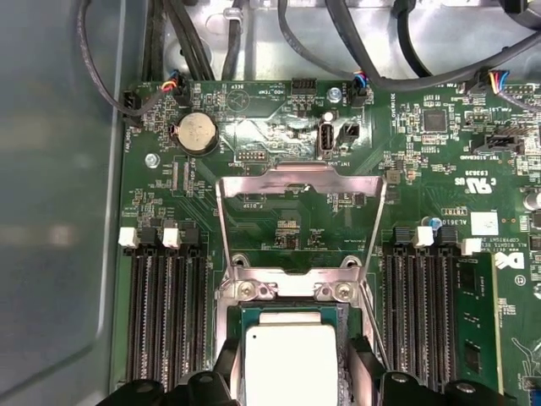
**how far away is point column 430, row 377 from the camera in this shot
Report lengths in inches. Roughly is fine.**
About 6 inches

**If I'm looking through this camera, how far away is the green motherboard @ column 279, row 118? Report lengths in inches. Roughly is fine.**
About 7 inches

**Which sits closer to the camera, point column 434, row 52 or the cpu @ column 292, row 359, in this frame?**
The cpu @ column 292, row 359

